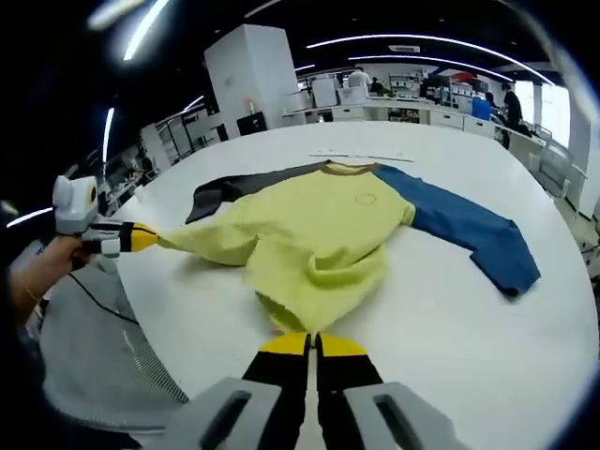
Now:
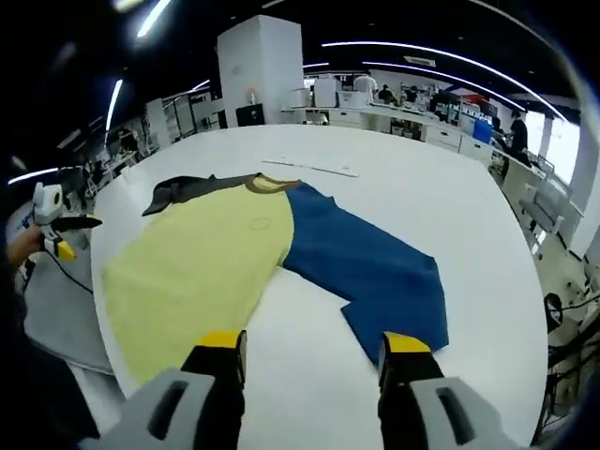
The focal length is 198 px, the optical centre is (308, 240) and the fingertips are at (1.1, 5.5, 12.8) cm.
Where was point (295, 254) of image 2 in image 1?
[418, 219]
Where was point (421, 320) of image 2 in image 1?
[522, 261]
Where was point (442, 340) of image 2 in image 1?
[536, 275]
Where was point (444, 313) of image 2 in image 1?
[532, 257]
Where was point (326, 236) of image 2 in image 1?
[433, 204]
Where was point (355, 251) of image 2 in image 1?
[460, 214]
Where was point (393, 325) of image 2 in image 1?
[509, 265]
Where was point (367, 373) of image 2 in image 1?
[503, 301]
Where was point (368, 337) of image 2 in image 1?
[499, 276]
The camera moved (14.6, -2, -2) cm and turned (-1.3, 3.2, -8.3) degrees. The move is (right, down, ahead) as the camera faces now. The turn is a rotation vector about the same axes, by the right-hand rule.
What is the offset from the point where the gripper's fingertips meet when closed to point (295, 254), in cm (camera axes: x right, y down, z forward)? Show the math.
Match in image 1: (418, 219)
Lens distortion: too large to triangulate
Depth ≈ 25.0 cm
Right of the camera = (x - centre x) × depth / focal length = (295 - 308) × 25.0 / 198 = -1.6 cm
Down from the camera = (y - centre y) × depth / focal length = (254 - 240) × 25.0 / 198 = 1.8 cm
From the fingertips = (right, down, depth) - fingertips = (-1.6, 1.8, 25.0) - (1.1, 5.5, 12.8) = (-2.7, -3.7, 12.2) cm
Would the fingertips close on that exact spot? no
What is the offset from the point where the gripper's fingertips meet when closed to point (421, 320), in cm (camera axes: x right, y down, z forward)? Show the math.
Match in image 1: (522, 261)
Lens distortion: too large to triangulate
Depth ≈ 17.0 cm
Right of the camera ≈ 11.7 cm
Down from the camera ≈ 8.2 cm
From the fingertips = (right, down, depth) - fingertips = (11.7, 8.2, 17.0) - (1.1, 5.5, 12.8) = (10.6, 2.7, 4.2) cm
Would the fingertips close on that exact spot? no
